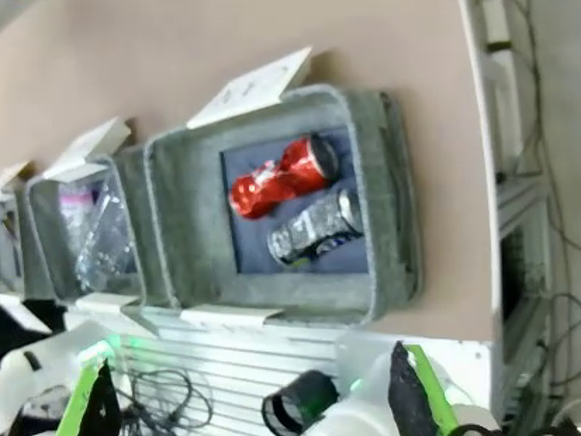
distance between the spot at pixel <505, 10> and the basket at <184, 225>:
106.0 centimetres.
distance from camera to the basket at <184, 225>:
64.1 centimetres.
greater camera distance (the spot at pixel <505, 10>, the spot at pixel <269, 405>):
The spot at pixel <505, 10>.
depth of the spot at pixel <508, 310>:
114.8 centimetres.
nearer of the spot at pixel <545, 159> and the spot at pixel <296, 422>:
The spot at pixel <296, 422>.
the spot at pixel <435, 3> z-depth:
46.9 centimetres.
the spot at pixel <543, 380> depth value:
126.0 centimetres.
